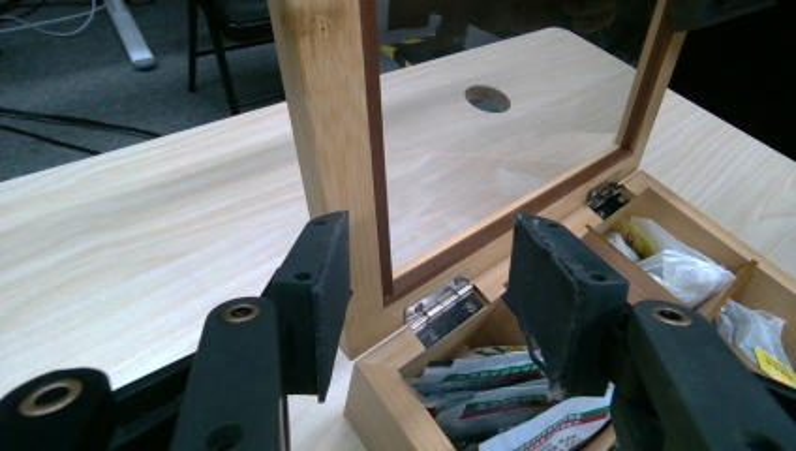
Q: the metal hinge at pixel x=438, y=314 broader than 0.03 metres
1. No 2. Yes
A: 1
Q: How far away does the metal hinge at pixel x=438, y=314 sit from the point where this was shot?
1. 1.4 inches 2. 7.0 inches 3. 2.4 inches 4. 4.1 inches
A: 2
